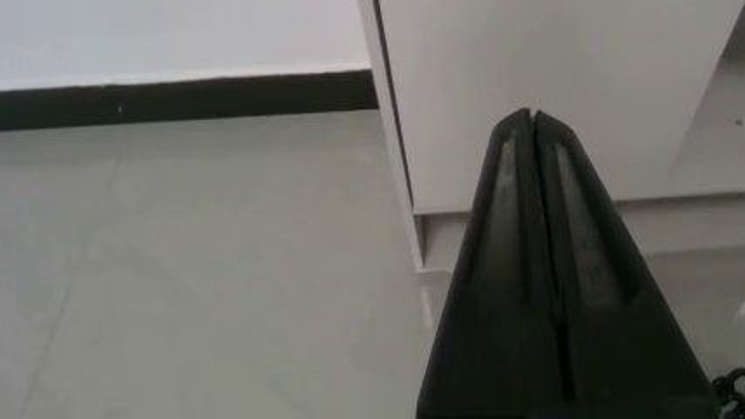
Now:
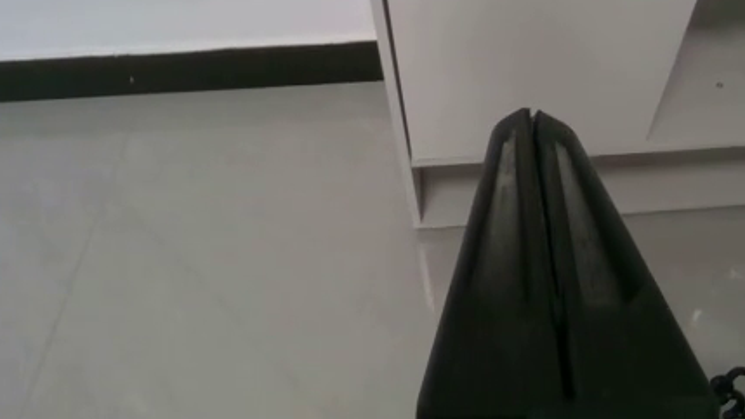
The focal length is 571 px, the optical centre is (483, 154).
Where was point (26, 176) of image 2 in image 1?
[8, 212]
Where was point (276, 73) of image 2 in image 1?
[271, 102]
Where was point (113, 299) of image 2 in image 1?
[97, 348]
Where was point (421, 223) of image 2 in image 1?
[423, 267]
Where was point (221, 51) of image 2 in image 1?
[213, 80]
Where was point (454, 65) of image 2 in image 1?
[457, 116]
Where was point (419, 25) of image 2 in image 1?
[419, 77]
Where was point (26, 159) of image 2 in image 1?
[9, 193]
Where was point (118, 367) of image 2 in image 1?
out of view
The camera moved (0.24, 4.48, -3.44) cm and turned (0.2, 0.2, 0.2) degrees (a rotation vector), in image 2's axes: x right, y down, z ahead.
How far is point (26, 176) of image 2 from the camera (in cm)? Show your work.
Match in image 1: (8, 212)
Lens distortion: small
Without the rotation = (8, 212) rotated by (-0.2, -0.2, -0.2) degrees = (5, 216)
Disparity in y = 216 - 176 = 40 px
Pixels from centre = 216 - 154 = 62 px
Depth = (focal length × move down - pixels from centre × move ahead) / disparity = (571 × 4.48 - 62 × (-3.44)) / 40 = (2558.08 - (-213.28)) / 40 = 2771.36 / 40 = 69.3 cm
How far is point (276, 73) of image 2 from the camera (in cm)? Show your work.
Match in image 1: (271, 102)
Lens distortion: small
Without the rotation = (271, 102) rotated by (-0.2, -0.2, -0.2) degrees = (269, 105)
Disparity in y = 105 - 73 = 32 px
Pixels from centre = 105 - 154 = -49 px
Depth = (focal length × move down - pixels from centre × move ahead) / disparity = (571 × 4.48 - (-49) × (-3.44)) / 32 = (2558.08 - 168.56) / 32 = 2389.52 / 32 = 74.7 cm
